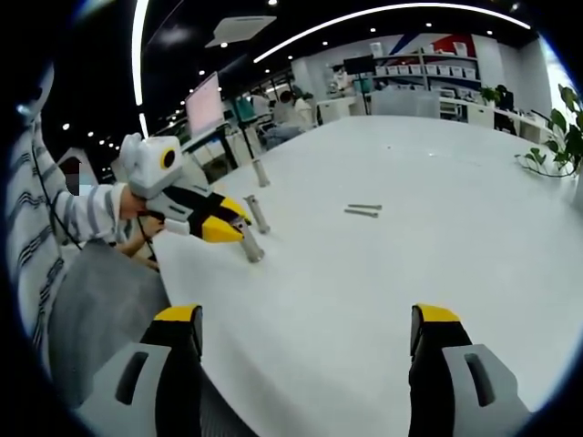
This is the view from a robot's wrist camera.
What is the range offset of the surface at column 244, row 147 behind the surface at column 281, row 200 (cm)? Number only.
165

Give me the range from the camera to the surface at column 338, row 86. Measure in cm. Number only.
364

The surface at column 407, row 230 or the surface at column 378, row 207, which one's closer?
surface at column 407, row 230

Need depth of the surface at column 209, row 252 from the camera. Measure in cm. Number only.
30

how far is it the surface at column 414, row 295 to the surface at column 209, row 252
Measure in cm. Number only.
30

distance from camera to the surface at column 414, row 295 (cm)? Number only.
15

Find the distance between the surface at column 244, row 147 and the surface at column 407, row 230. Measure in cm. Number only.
214

